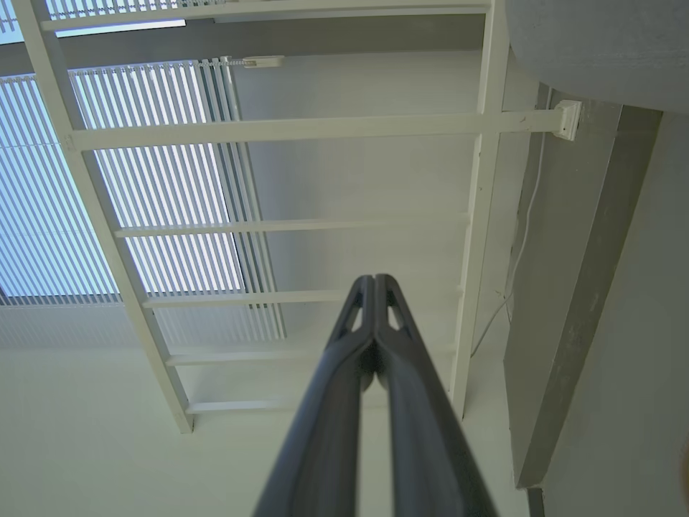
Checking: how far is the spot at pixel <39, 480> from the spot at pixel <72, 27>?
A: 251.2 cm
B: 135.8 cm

B

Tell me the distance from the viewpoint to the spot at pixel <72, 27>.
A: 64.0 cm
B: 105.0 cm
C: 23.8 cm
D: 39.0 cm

A

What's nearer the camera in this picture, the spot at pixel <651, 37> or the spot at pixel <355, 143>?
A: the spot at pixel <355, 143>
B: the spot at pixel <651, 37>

B

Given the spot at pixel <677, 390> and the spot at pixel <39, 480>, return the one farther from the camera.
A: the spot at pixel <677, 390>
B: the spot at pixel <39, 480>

B

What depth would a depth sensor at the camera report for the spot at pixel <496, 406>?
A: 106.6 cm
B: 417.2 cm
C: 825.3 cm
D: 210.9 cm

A

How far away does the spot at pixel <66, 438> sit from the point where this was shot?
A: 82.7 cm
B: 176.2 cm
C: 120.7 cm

C

